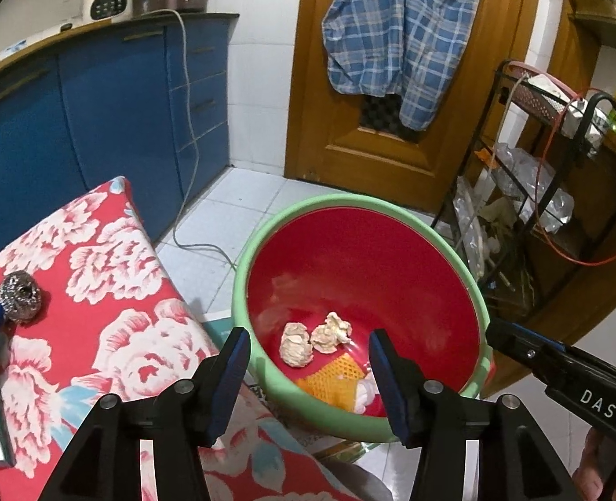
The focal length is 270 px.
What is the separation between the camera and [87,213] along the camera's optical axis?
229 millimetres

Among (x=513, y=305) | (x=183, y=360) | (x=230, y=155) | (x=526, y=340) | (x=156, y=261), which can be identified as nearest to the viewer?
(x=526, y=340)

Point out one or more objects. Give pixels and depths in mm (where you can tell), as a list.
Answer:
- orange net (333, 378)
- wooden door (362, 147): 1073 mm
- floral red cloth (120, 314): 158 mm
- wire rack (543, 196)
- steel scrubber (20, 297)

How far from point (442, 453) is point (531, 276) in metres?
0.781

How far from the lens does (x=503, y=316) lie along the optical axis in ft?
1.796

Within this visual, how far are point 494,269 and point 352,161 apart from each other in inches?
32.40

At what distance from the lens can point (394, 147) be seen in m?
1.032

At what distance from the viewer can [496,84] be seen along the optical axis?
48.7 cm

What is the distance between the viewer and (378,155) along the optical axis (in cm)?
107.9

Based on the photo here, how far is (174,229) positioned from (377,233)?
90.1 cm

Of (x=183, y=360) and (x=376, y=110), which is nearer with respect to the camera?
(x=183, y=360)

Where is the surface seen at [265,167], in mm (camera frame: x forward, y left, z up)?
(1289, 210, 408)

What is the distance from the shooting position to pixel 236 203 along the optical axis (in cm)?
112.4

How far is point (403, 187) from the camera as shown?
45.13 inches

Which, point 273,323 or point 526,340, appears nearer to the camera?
point 526,340

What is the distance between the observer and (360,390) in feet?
1.136

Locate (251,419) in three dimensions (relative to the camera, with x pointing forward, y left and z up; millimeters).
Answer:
(126, 32, -92)

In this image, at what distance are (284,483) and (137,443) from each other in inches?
3.43
